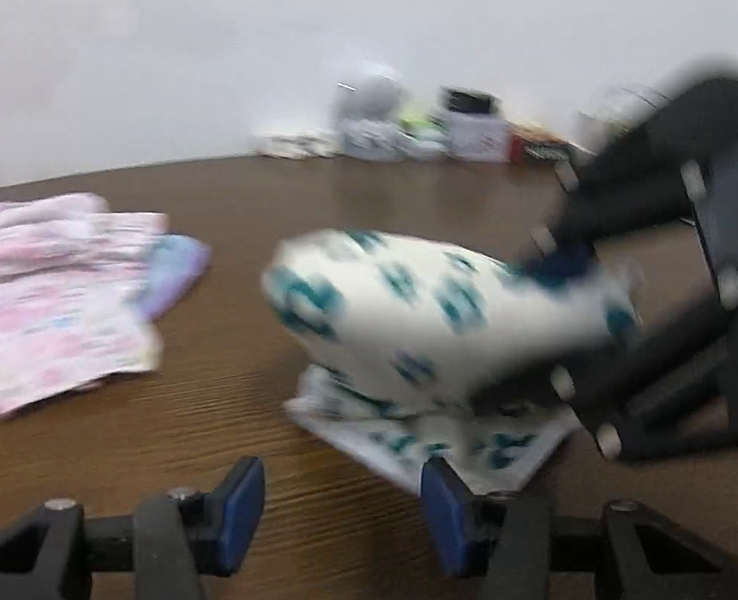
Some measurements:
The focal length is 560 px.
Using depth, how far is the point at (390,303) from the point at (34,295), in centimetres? Straight line: 23.4 cm.
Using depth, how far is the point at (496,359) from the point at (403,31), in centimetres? Straight line: 70.2 cm.
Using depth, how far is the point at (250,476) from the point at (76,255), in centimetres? Straight line: 28.2 cm.
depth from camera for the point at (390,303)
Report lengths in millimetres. Looks like 194 mm.
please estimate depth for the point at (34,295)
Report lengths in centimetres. Close to 29.7 cm.
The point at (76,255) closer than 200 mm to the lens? Nope
